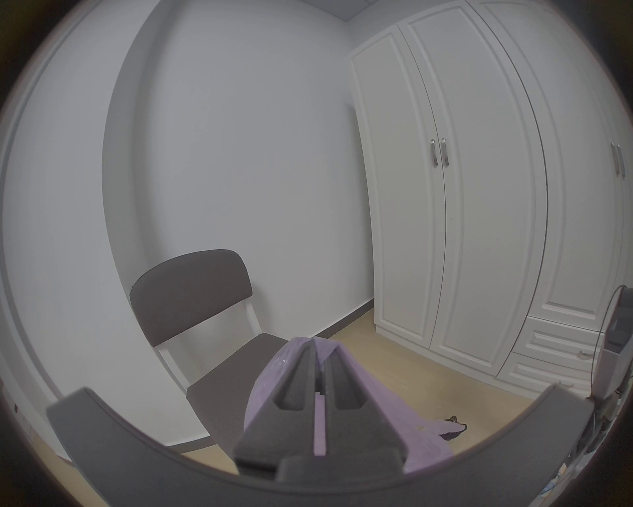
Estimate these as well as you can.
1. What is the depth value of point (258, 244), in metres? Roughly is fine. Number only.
0.79
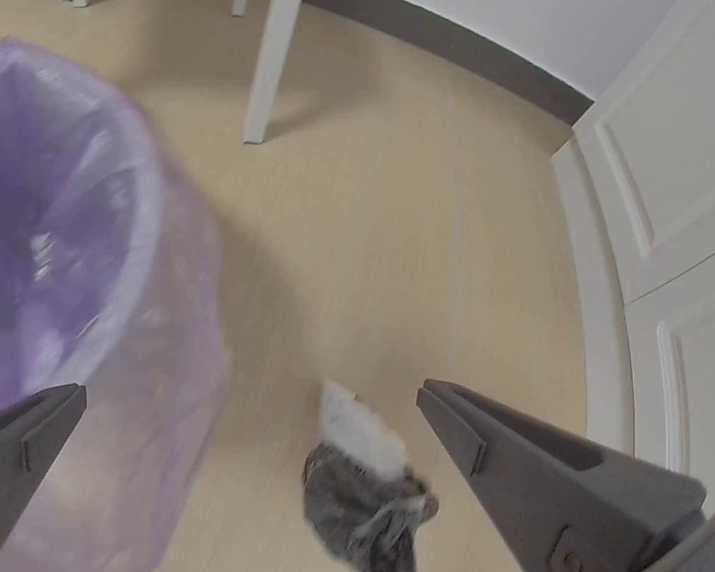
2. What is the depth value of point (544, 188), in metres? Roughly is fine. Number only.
0.71
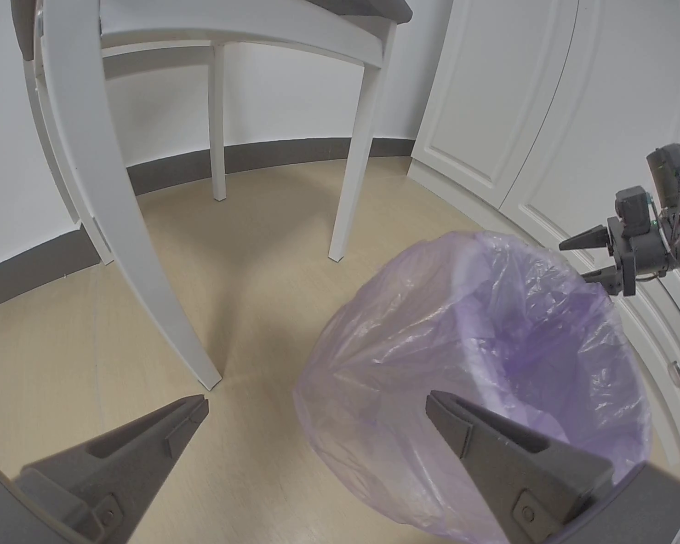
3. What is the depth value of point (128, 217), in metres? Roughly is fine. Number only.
0.10
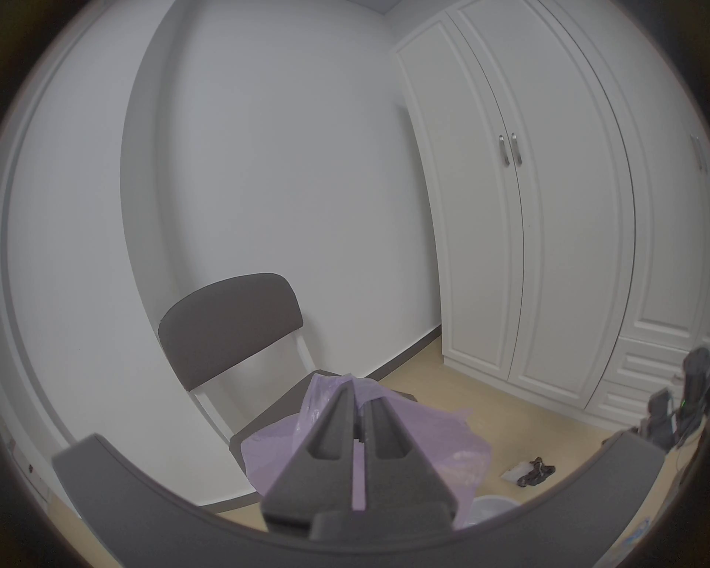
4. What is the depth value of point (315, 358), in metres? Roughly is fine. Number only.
0.83
